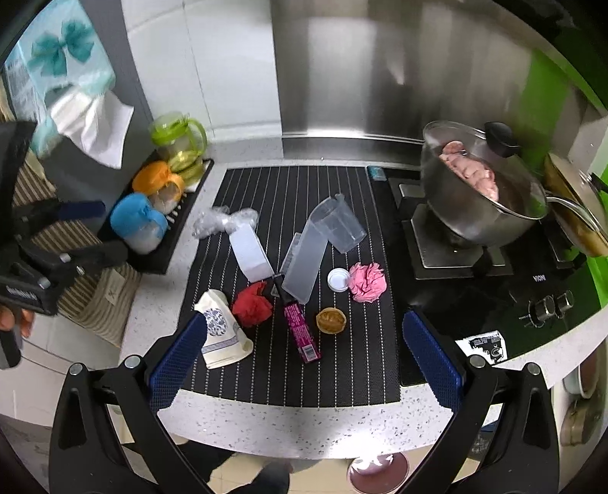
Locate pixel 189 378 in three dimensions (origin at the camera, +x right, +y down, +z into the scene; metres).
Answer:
(-0.151, 0.174, 0.250)

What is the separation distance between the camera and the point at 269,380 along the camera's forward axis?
25.4 cm

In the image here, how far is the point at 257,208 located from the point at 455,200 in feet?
1.05

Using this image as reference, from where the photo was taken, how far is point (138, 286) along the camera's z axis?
0.33m

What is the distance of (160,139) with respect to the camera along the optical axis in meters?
0.35

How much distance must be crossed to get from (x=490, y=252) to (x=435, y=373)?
1.267ft

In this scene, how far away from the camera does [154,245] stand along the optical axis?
1.184ft

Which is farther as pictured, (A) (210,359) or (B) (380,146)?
(B) (380,146)

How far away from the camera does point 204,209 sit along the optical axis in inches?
16.59

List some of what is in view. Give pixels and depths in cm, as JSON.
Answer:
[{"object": "striped mat", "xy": [265, 182], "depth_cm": 45.6}, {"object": "pot", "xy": [476, 205], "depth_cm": 21.7}]

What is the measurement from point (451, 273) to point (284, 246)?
266mm

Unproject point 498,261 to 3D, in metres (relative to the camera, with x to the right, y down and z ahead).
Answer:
(0.352, 0.027, 0.319)

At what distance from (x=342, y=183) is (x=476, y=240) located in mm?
272

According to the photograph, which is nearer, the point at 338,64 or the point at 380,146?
the point at 338,64

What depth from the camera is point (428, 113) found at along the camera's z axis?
1.255 ft

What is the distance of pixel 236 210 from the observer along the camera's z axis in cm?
41.4

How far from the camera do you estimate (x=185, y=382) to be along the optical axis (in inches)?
9.70

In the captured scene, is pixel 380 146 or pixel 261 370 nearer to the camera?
pixel 261 370
